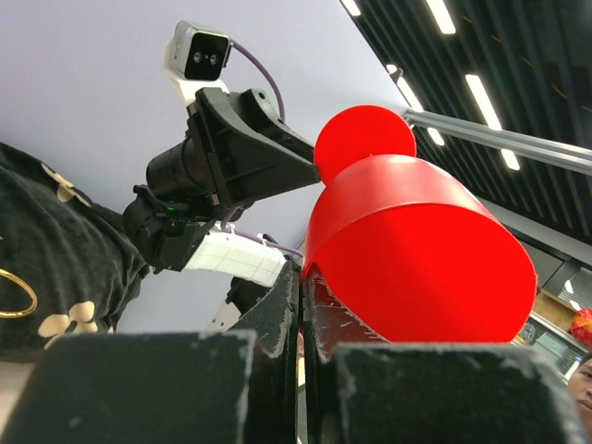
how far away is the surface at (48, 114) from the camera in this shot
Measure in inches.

24.0 inches

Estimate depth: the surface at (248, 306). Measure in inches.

23.1 inches

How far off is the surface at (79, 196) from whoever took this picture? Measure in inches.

25.3 inches

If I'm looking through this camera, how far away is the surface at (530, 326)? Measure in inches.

126.0 inches

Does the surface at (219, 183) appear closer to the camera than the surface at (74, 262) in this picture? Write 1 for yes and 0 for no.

1

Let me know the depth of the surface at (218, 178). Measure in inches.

11.7 inches

